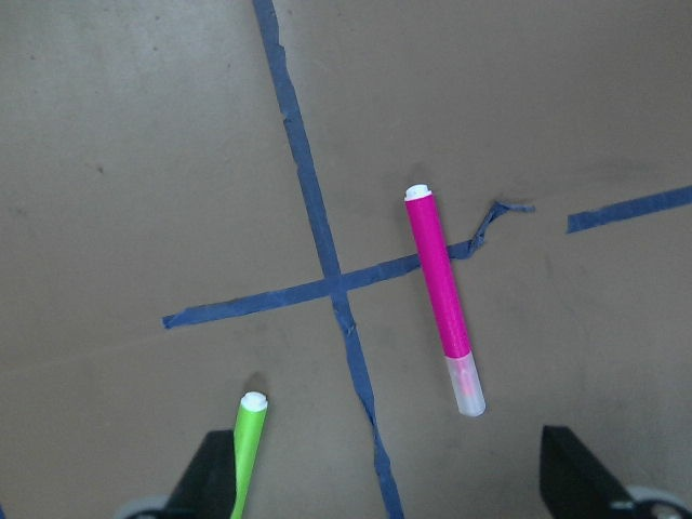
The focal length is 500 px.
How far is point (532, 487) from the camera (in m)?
0.306
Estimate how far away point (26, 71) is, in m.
0.267
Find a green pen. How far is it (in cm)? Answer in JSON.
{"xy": [253, 404], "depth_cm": 28.5}
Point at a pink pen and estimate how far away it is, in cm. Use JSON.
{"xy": [430, 243], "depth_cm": 27.4}
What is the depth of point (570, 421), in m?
0.300
